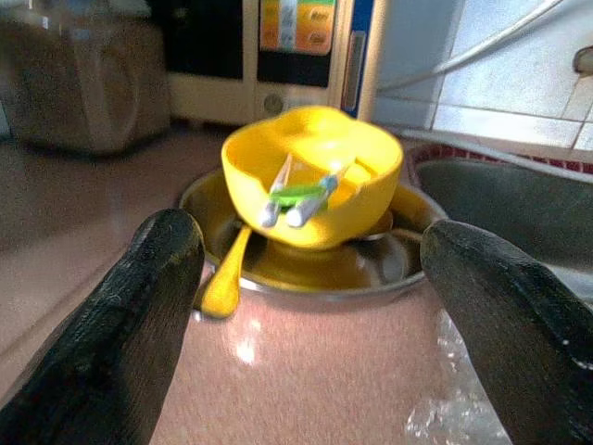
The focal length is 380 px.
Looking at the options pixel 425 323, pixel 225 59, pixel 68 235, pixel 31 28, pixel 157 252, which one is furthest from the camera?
pixel 225 59

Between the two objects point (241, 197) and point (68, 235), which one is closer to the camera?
point (241, 197)

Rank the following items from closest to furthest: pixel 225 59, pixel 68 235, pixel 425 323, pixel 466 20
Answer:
pixel 425 323, pixel 68 235, pixel 225 59, pixel 466 20

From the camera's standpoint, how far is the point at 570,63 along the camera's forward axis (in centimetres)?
45.9

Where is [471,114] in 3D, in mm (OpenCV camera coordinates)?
(230, -143, 505)

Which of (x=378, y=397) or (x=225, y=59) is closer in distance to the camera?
(x=378, y=397)

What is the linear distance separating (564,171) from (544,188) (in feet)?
0.091

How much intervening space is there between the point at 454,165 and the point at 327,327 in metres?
0.345

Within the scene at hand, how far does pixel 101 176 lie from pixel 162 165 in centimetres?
4.9

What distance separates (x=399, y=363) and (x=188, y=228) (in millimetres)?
112

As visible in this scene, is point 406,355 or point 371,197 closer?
point 406,355

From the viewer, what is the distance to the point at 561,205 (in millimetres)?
448

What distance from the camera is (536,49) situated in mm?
457

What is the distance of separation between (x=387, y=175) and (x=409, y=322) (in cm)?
7.7

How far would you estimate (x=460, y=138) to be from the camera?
1.634 feet

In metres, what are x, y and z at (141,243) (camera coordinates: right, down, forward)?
(-0.034, 0.005, 0.079)

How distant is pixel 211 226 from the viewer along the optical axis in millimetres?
216

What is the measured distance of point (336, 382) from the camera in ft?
0.486

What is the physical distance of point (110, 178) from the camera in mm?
295

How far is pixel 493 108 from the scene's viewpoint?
49.7 cm

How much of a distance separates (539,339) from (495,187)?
0.441 metres

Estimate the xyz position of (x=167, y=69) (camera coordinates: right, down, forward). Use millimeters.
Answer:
(-131, -148, 367)

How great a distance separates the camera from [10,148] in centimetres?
32.9
